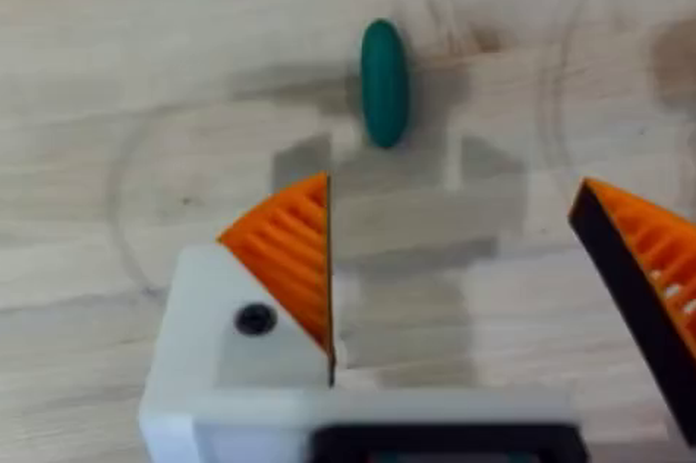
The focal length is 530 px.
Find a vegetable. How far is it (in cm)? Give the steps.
Location: (384, 79)
Endpoints: (386, 19), (386, 147)
Apparent size = 147 - 19 = 128 px
Actual size ~ 8.9 cm
Depth = focal length * actual size / apparent size = 530 * 8.9 / 128 = 36.9 cm
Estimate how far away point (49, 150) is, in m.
0.416
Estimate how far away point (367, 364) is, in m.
0.413
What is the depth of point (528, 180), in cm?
40.5
